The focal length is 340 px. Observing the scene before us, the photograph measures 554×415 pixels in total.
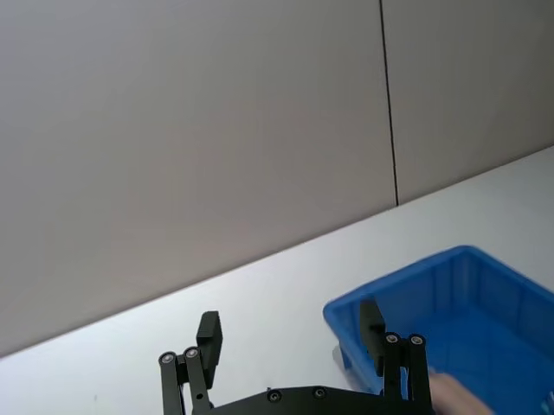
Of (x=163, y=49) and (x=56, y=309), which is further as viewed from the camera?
(x=56, y=309)

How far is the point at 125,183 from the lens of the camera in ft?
1.47

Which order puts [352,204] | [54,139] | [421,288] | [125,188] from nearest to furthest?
1. [421,288]
2. [54,139]
3. [125,188]
4. [352,204]

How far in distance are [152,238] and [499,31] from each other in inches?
25.00

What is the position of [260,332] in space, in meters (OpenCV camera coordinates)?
(-0.021, 0.156, 0.408)

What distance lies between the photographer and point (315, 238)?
575 millimetres

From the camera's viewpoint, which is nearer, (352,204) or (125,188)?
(125,188)

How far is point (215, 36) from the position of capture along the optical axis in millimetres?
423

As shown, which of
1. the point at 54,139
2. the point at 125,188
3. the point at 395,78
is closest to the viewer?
the point at 54,139

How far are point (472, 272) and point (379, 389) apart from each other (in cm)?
18.4

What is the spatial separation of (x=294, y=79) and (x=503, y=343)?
1.287 ft

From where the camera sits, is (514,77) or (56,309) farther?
(514,77)

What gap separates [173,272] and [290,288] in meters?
0.18

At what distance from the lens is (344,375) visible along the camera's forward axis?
337 mm

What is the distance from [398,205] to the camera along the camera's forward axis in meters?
0.61

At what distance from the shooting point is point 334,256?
51.0 centimetres

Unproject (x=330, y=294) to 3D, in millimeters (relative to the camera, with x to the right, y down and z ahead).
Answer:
(67, 120, 443)

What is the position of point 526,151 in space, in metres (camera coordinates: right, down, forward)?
(0.492, -0.101, 0.669)

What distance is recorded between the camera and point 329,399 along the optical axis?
0.429ft

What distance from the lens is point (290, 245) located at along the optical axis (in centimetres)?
56.3

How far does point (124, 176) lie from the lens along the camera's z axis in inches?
17.49

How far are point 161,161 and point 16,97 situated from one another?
169 mm

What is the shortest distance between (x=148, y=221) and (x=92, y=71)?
0.658 feet
